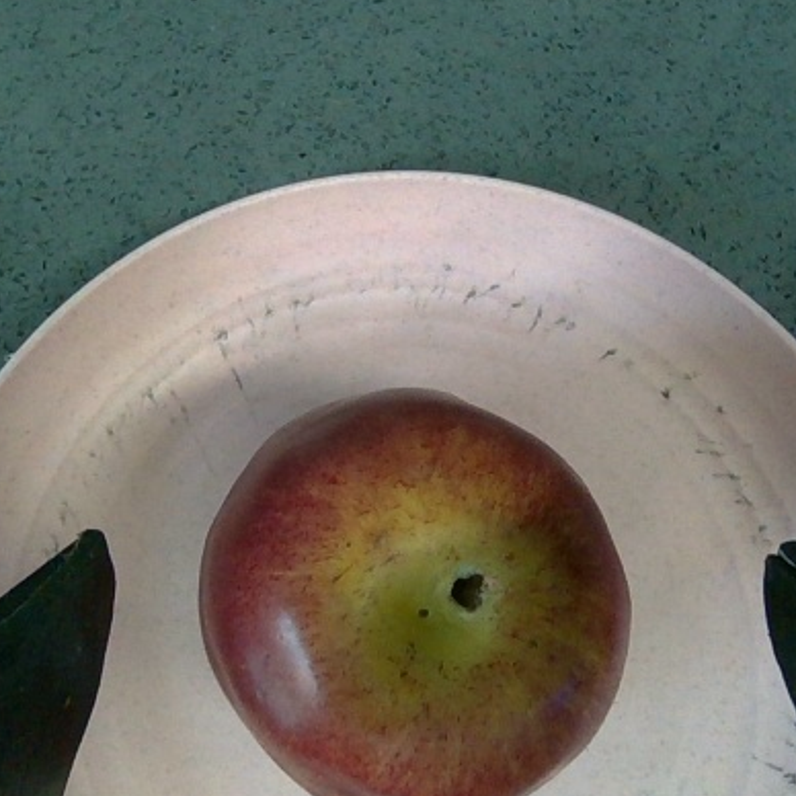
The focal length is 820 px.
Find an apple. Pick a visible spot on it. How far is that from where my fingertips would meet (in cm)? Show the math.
Where the fingertips would meet: pixel (431, 568), depth ≈ 10.2 cm
Apple: pixel (417, 598), depth ≈ 12.4 cm
Ahead = object depth − fingertip depth = 12.4 − 10.2 = 2.2 cm
Right of the fingertips ≈ 0.0 cm
Down from the fingertips ≈ 0.9 cm
Straight-line distance = √(ahead² + right² + down²) = √(2.2² + 0.0² + 0.9²) = 2.4 cm
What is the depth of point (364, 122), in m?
0.251
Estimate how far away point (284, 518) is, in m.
0.129
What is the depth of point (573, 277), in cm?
21.3
